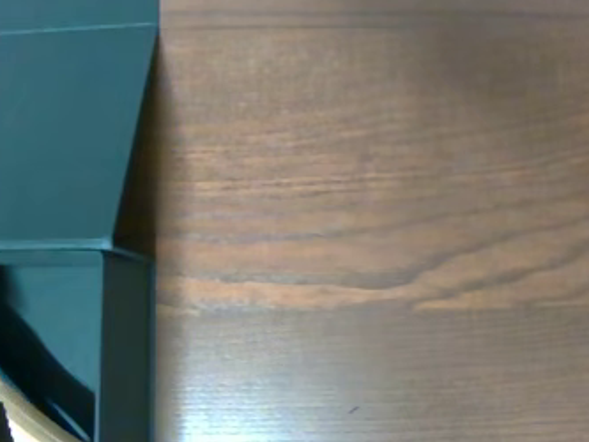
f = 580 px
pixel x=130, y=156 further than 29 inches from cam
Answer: No.
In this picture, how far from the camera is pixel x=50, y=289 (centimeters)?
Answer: ~38.1 centimeters.
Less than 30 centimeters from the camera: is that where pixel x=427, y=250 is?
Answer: No.
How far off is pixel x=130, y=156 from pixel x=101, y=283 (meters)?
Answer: ~0.080 meters.
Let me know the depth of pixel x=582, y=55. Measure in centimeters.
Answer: ~38.6 centimeters.
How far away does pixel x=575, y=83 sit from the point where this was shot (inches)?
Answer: ~15.1 inches.
